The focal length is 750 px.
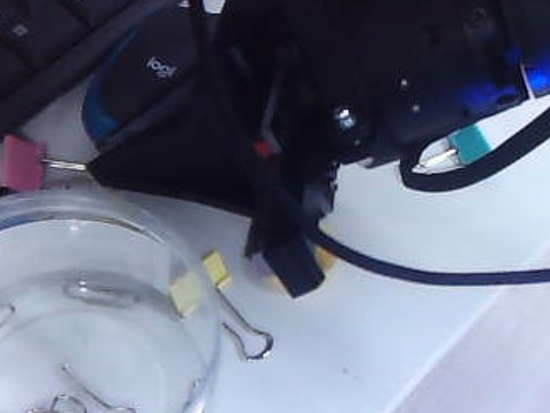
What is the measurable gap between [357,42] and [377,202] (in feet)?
0.446

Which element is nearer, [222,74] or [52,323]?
[222,74]

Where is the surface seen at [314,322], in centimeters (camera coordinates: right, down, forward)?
(1.6, 4.8, 31.4)

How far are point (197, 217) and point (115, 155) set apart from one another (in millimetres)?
56

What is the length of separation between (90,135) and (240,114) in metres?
0.112

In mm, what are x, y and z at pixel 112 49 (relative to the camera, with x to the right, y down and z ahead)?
(-73, -71, 361)

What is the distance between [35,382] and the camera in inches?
11.25

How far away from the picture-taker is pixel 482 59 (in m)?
0.218

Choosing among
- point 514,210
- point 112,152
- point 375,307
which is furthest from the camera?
point 514,210

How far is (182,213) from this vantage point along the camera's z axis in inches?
13.08

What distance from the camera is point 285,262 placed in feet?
0.901

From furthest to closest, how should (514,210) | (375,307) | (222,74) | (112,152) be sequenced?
1. (514,210)
2. (375,307)
3. (112,152)
4. (222,74)

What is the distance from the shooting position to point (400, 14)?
0.220m

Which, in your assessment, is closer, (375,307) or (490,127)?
(375,307)

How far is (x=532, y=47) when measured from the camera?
0.696 feet

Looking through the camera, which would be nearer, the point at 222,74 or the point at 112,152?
the point at 222,74

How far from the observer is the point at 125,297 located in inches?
12.17

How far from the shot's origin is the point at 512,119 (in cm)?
39.1

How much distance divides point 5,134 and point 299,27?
6.29 inches

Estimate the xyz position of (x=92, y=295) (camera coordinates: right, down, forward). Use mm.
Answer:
(-72, 36, 307)

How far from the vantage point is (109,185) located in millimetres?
308

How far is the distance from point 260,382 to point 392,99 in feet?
0.425
